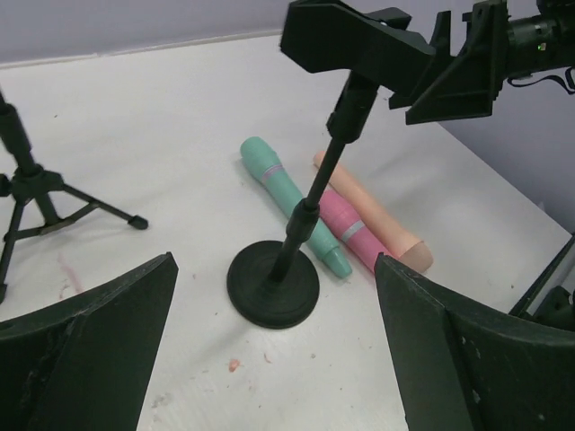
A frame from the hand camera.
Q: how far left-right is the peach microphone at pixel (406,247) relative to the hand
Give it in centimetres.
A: Right 15.6cm.
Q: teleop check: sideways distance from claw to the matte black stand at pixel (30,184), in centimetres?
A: Left 22.5cm.
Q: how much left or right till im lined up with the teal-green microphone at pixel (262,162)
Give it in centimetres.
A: Left 3.0cm.
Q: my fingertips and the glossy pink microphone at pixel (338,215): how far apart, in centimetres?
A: 31.8cm.
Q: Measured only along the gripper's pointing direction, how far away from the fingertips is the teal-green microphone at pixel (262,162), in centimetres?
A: 28.8cm.
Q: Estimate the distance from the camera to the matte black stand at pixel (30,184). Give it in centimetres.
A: 31.1cm.
